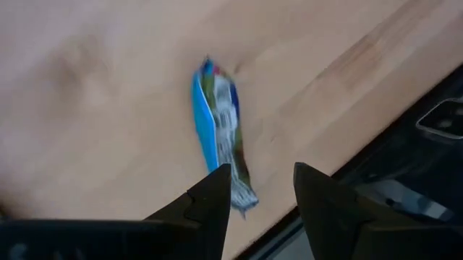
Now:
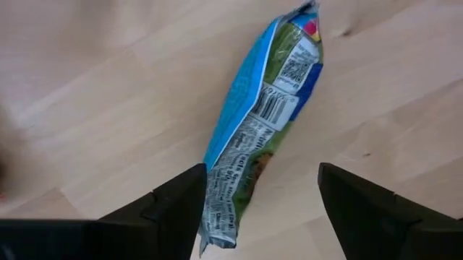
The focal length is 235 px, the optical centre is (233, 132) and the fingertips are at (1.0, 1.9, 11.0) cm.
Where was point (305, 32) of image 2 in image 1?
[215, 72]
